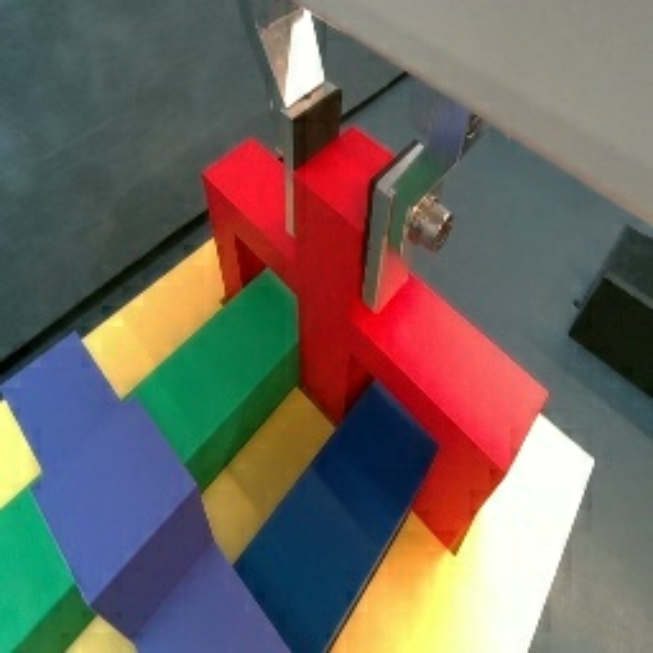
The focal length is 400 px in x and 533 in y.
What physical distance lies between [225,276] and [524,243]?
275 mm

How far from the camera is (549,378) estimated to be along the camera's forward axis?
0.29 meters

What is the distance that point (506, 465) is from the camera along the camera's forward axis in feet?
0.40

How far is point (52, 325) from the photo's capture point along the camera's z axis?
284 millimetres

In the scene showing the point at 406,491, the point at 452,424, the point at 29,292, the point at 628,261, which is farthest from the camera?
the point at 628,261

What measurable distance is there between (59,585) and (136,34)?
0.986 ft

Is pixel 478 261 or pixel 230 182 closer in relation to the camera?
pixel 230 182

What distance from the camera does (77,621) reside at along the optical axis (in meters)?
0.14

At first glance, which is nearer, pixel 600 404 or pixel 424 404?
pixel 424 404

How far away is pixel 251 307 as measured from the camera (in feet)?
0.64

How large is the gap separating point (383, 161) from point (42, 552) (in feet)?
0.51

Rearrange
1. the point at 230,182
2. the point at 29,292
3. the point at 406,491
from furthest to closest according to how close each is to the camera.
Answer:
1. the point at 29,292
2. the point at 230,182
3. the point at 406,491

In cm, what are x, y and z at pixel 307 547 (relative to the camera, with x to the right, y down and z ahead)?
(-0.4, 5.9, 14.3)

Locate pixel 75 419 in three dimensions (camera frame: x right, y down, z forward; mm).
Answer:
(-89, 25, 144)

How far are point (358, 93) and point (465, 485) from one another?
15.47 inches

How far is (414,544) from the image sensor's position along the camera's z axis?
173 millimetres

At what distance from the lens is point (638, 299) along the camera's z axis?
0.864 ft

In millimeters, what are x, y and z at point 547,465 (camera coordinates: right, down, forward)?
(112, 50, 194)

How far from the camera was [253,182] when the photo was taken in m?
0.18

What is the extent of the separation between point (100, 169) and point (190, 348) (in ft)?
0.59

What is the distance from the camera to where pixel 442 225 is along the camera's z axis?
11.2 centimetres

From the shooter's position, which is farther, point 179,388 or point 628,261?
point 628,261

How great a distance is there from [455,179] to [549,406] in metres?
0.20
